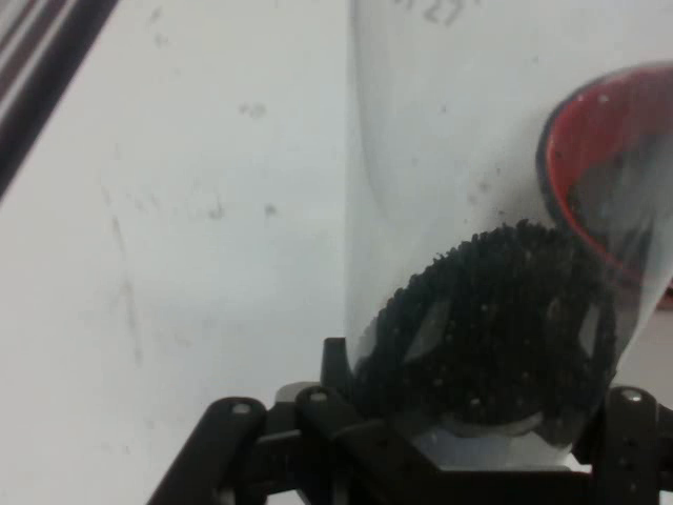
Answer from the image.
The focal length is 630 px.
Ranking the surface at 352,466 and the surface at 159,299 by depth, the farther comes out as the surface at 159,299.
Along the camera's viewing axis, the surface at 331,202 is 0.399m out.
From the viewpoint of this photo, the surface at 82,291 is 0.381m away.
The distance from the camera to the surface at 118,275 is 0.385m.
